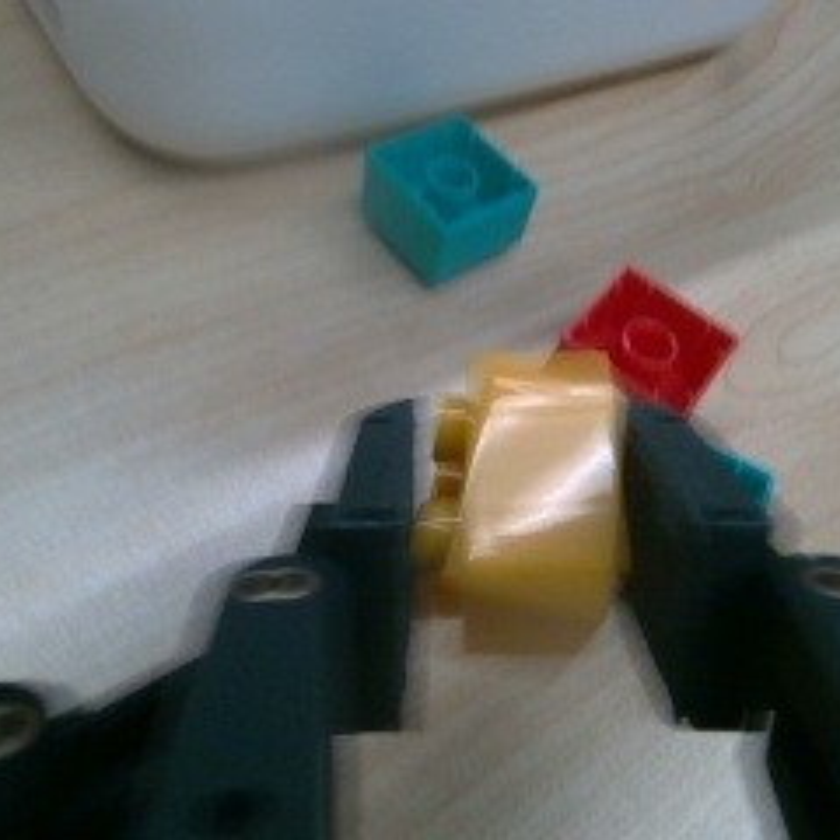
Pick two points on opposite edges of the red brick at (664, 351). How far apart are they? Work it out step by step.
Actual span: about 3.0 cm
Edge pixels: (596, 303), (707, 382)
Apparent span = sqrt((707 - 596)^2 + (382 - 303)^2) = 136 px
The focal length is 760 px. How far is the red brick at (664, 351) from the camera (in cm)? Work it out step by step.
Depth = focal length * actual span / apparent span = 760 * 3.0 / 136 = 16.8 cm
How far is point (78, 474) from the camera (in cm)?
15.0
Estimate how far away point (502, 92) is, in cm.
22.5
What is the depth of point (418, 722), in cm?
13.7
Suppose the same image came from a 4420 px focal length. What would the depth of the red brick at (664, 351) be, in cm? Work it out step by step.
Depth = focal length * actual span / apparent span = 4420 * 3.0 / 136 = 97.5 cm
